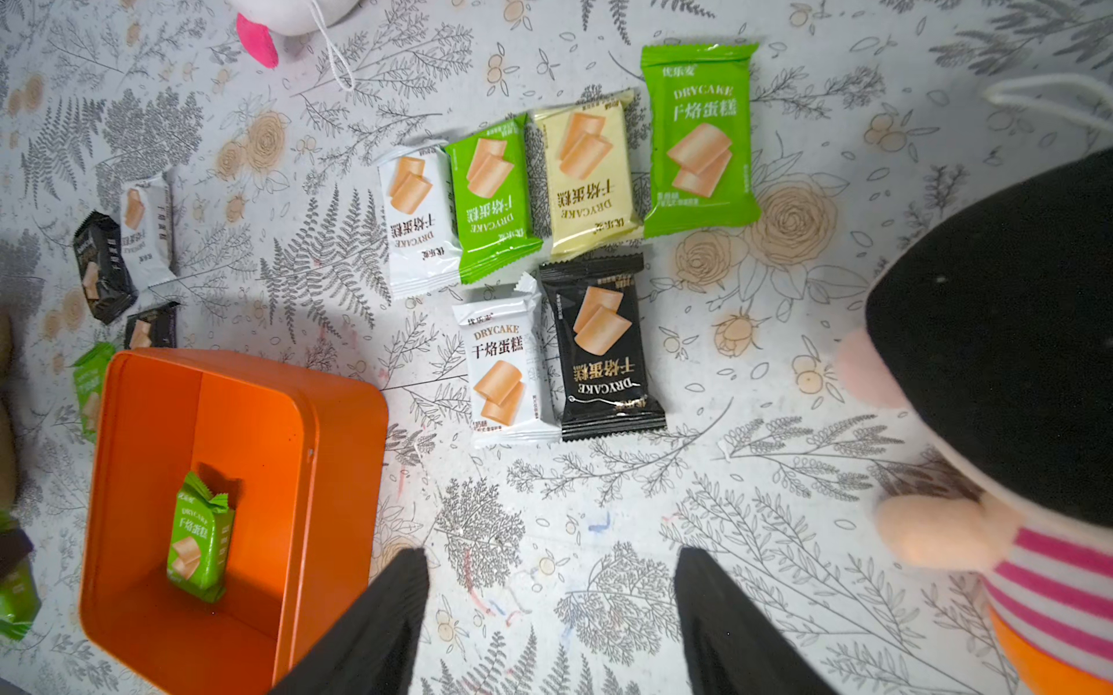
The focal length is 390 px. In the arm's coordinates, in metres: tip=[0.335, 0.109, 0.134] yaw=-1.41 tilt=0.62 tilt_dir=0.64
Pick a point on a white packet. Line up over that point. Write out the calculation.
White packet: at (512, 403)
Going straight down, the gripper lands at: (622, 469)
Gap right in the picture ≈ -0.058 m
Gap up in the picture ≈ 0.032 m
Picture right, in the arm's axes = (cos(yaw), sin(yaw)) = (cos(-1.41), sin(-1.41)) = (0.160, -0.987)
Picture up, in the arm's axes = (-sin(yaw), cos(yaw)) = (0.987, 0.160)
Move = gap right · picture right + gap up · picture up = -0.058 · (0.160, -0.987) + 0.032 · (0.987, 0.160) = (0.022, 0.062) m
Target = tip + move = (0.335, 0.109) + (0.022, 0.062) = (0.357, 0.171) m
Length of the move = √(0.022² + 0.062²) = 0.066 m
Lined up already (within 0.02 m)? 0.066 ≥ 0.02, so no
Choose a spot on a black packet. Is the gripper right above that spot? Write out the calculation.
Black packet: at (608, 401)
Going straight down, the gripper lands at: (622, 469)
Gap right in the picture ≈ -0.005 m
Gap up in the picture ≈ 0.034 m
Picture right, in the arm's axes = (cos(yaw), sin(yaw)) = (cos(-1.41), sin(-1.41)) = (0.160, -0.987)
Picture up, in the arm's axes = (-sin(yaw), cos(yaw)) = (0.987, 0.160)
Move = gap right · picture right + gap up · picture up = -0.005 · (0.160, -0.987) + 0.034 · (0.987, 0.160) = (0.033, 0.010) m
Target = tip + move = (0.335, 0.109) + (0.033, 0.010) = (0.368, 0.119) m
Length of the move = √(0.033² + 0.010²) = 0.034 m
Lined up (within 0.02 m)? 0.034 ≥ 0.02, so no
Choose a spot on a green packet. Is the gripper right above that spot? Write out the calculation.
Green packet: at (697, 78)
Going straight down, the gripper lands at: (622, 469)
Gap right in the picture ≈ 0.040 m
Gap up in the picture ≈ 0.177 m
Picture right, in the arm's axes = (cos(yaw), sin(yaw)) = (cos(-1.41), sin(-1.41)) = (0.160, -0.987)
Picture up, in the arm's axes = (-sin(yaw), cos(yaw)) = (0.987, 0.160)
Move = gap right · picture right + gap up · picture up = 0.040 · (0.160, -0.987) + 0.177 · (0.987, 0.160) = (0.181, -0.011) m
Target = tip + move = (0.335, 0.109) + (0.181, -0.011) = (0.516, 0.098) m
Length of the move = √(0.181² + (-0.011)²) = 0.181 m
Lined up (within 0.02 m)? 0.181 ≥ 0.02, so no
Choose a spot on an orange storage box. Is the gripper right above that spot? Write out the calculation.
Orange storage box: at (276, 430)
Going straight down, the gripper lands at: (622, 469)
Gap right in the picture ≈ -0.250 m
Gap up in the picture ≈ 0.008 m
Picture right, in the arm's axes = (cos(yaw), sin(yaw)) = (cos(-1.41), sin(-1.41)) = (0.160, -0.987)
Picture up, in the arm's axes = (-sin(yaw), cos(yaw)) = (0.987, 0.160)
Move = gap right · picture right + gap up · picture up = -0.250 · (0.160, -0.987) + 0.008 · (0.987, 0.160) = (-0.032, 0.248) m
Target = tip + move = (0.335, 0.109) + (-0.032, 0.248) = (0.303, 0.357) m
Length of the move = √((-0.032)² + 0.248²) = 0.250 m
Lined up (within 0.02 m)? 0.250 ≥ 0.02, so no
